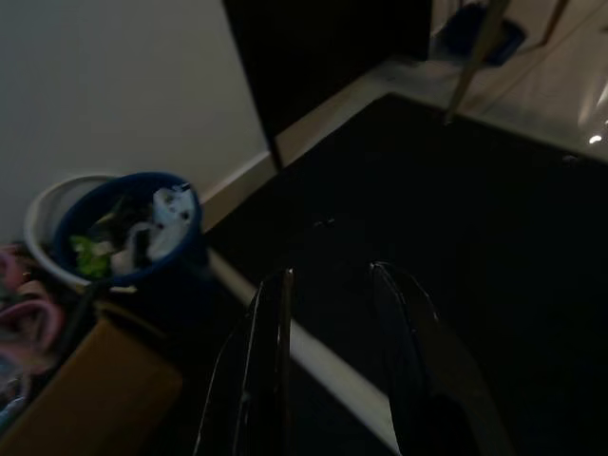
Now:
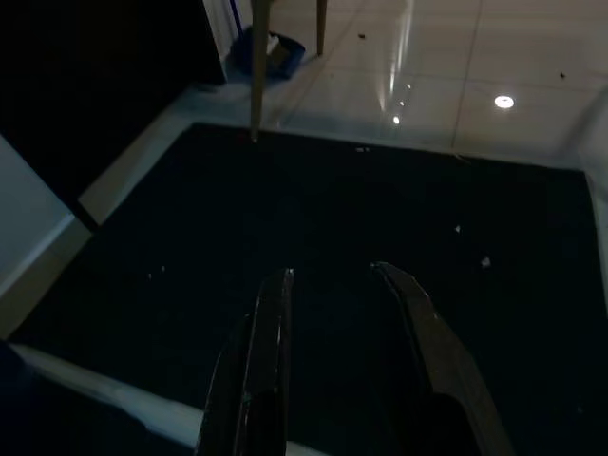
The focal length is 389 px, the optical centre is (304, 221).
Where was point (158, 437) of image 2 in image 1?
[300, 366]
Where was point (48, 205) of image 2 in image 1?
[255, 137]
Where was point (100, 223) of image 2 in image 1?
[284, 165]
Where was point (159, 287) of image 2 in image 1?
[326, 236]
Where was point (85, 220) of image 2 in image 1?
[275, 159]
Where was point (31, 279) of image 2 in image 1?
[225, 197]
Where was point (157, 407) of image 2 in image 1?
[304, 340]
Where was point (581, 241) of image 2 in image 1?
out of view
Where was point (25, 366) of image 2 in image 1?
[210, 265]
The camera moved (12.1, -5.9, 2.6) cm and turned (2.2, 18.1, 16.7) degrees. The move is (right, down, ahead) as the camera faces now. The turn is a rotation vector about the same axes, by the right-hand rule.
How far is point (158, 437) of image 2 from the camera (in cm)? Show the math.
In image 1: (300, 366)
Lens distortion: small
Without the rotation = (300, 366) rotated by (-2.2, -18.1, -16.7) degrees = (221, 402)
Disparity in x = 221 − 158 = 63 px
Pixels from centre = 221 − 304 = -83 px
Depth = (focal length × move right − pixels from centre × move ahead) / disparity = (389 × 12.1 − (-83) × 2.6) / 63 = (4706.9 − (-215.8)) / 63 = 4922.7 / 63 = 78.1 cm
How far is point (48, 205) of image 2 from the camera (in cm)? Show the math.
In image 1: (255, 137)
Lens distortion: small
Without the rotation = (255, 137) rotated by (-2.2, -18.1, -16.7) degrees = (100, 183)
Disparity in x = 100 − 48 = 52 px
Pixels from centre = 100 − 304 = -204 px
Depth = (focal length × move right − pixels from centre × move ahead) / disparity = (389 × 12.1 − (-204) × 2.6) / 52 = (4706.9 − (-530.4)) / 52 = 5237.3 / 52 = 100.7 cm
